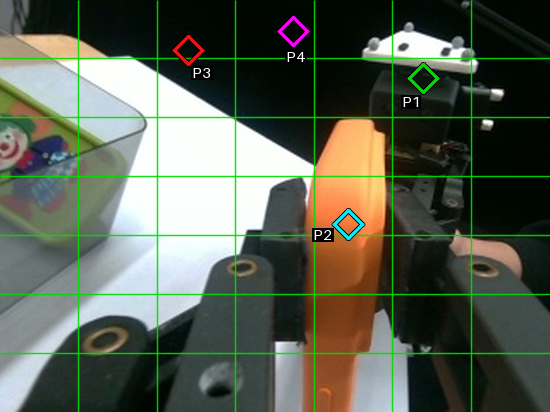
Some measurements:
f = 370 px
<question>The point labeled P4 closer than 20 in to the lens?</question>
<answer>no</answer>
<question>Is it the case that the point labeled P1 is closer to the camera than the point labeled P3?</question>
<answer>yes</answer>
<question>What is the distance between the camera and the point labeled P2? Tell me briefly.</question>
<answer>Maybe 3.1 in.</answer>
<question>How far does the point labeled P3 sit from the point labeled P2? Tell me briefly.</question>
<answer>Roughly 49.6 in.</answer>
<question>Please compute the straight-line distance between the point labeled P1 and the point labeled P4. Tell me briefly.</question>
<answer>37.7 in</answer>
